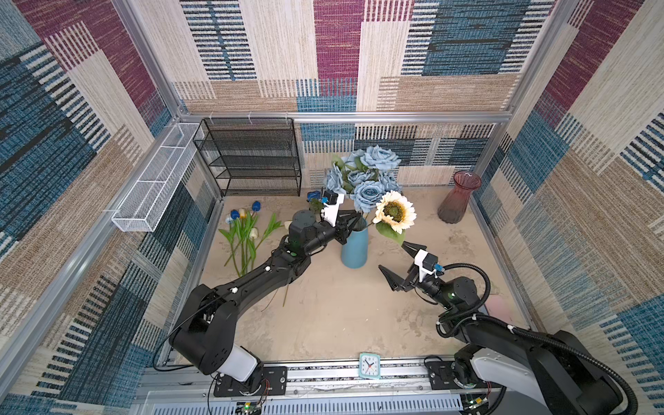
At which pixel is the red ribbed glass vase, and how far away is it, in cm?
(452, 208), 105.0 cm
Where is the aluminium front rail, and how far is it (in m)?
(372, 385), 0.742 m
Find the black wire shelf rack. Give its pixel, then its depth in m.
(244, 156), 1.122 m
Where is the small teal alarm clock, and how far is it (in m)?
(369, 363), 0.758 m
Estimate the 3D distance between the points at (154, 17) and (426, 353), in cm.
125.3
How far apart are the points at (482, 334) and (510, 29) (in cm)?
87.0
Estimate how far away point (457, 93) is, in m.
0.942
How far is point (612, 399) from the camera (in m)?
0.414
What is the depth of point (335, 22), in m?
0.751
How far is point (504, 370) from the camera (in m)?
0.555
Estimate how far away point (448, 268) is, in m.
0.621
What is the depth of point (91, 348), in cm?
60.4
